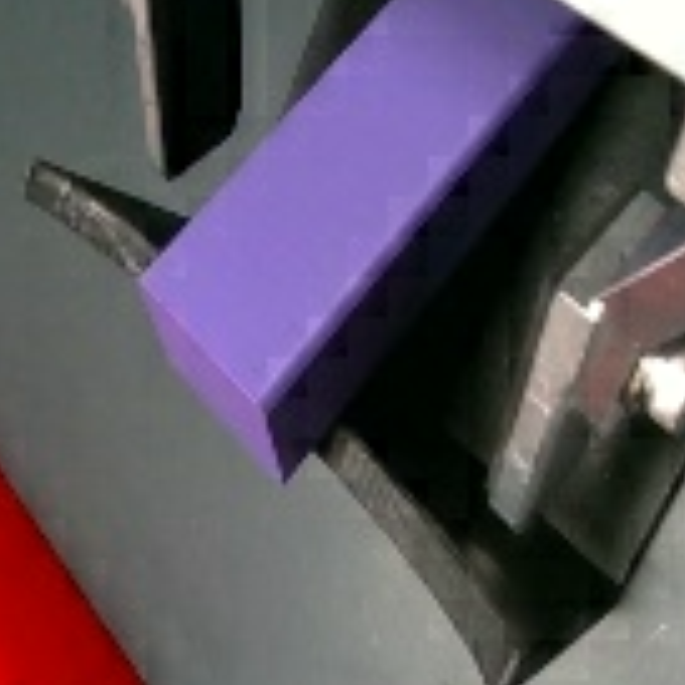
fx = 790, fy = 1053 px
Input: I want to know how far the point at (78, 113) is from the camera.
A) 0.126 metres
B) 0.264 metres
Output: B
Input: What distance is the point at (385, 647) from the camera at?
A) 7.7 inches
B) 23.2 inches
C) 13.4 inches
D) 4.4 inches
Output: A
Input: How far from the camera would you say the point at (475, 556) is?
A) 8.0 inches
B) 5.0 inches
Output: B
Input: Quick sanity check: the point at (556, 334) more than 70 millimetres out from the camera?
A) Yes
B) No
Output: A
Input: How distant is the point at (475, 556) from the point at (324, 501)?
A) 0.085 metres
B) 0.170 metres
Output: A
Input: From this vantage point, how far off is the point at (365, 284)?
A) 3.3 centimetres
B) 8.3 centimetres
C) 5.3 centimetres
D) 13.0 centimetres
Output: D
